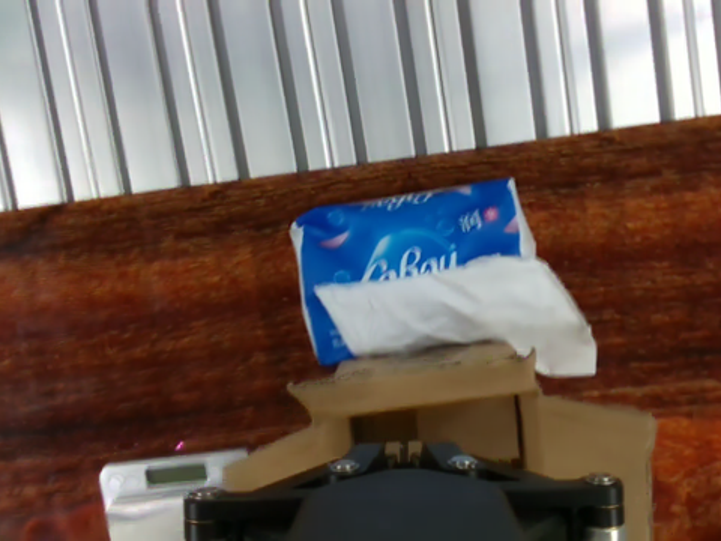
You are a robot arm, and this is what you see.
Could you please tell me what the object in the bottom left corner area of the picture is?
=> It is a white device with a small grey display screen.
Depth of the blue-and-white tissue packet at [418, 263] from the viewer?
=> About 40.2 cm
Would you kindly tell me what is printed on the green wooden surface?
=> The wooden surface is not green but reddish-brown, and no printing is visible on it.
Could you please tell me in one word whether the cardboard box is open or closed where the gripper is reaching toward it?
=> Open
What depth would a depth sensor at the camera report for the spot at pixel [409, 60]?
=> About 44.2 cm
what is distance of the spot at pixel [594, 163] to the camera
=> About 43.5 cm
